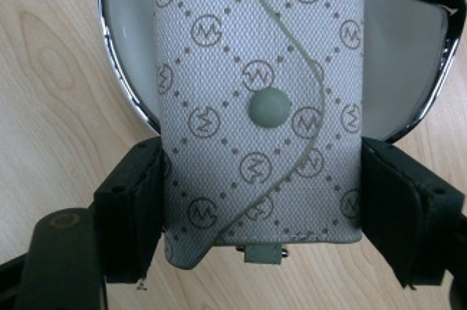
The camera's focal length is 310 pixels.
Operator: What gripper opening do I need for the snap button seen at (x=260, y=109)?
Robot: I'd estimate 0.011 m.
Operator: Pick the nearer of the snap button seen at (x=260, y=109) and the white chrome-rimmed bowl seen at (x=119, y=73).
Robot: The snap button.
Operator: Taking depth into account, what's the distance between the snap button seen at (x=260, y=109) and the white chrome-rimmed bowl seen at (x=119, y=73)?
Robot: I get 0.065 m.
